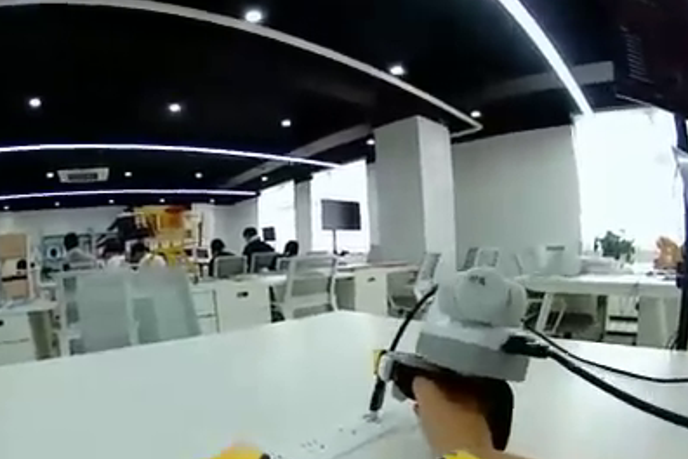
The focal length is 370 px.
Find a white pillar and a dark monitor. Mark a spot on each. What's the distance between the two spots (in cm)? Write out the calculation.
White pillar: pixel (416, 216), depth ≈ 414.0 cm
Dark monitor: pixel (339, 212), depth ≈ 421.4 cm
Difference across the image ≈ 88.3 cm
Depth difference = 421.4 - 414.0 = 7.4 cm
Distance = √(difference across the image² + depth difference²) = √(88.3² + 7.4²) = 88.6 cm
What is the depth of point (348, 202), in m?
4.299
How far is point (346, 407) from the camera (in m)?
0.436
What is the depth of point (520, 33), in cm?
252.6
